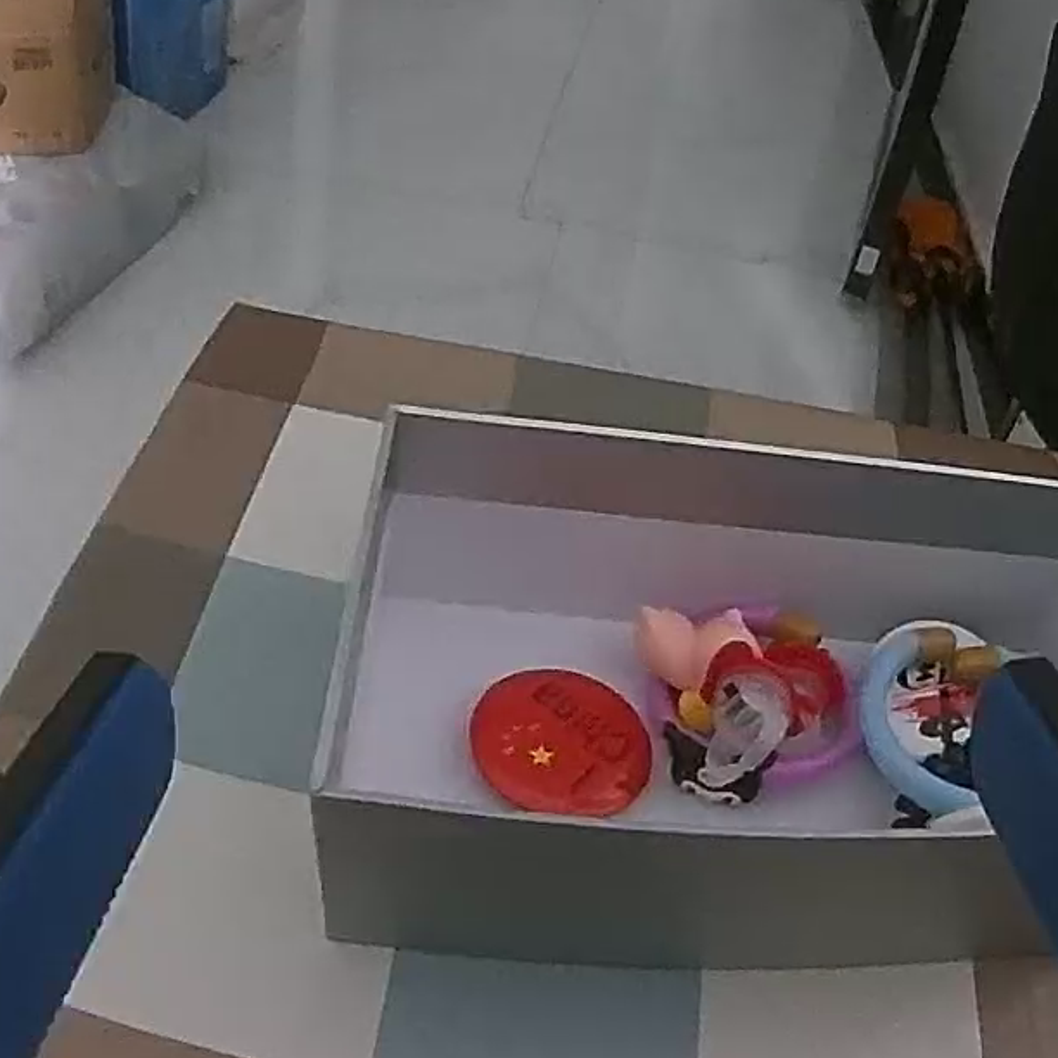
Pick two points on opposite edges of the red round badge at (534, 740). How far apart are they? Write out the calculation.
True size ≈ 4.1 cm
Opposite edges: (468, 735), (652, 749)
Size in the image = √((652 − 468)² + (749 − 735)²) = 185 px
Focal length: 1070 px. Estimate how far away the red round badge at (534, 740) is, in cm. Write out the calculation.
Distance = focal length × true size ÷ size in the image = 1070 × 4.1 ÷ 185 = 23.7 cm
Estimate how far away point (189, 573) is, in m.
0.255
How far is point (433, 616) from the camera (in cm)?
25.5
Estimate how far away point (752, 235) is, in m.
1.279
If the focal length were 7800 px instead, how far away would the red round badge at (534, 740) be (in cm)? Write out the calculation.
Distance = focal length × true size ÷ size in the image = 7800 × 4.1 ÷ 185 = 172.9 cm
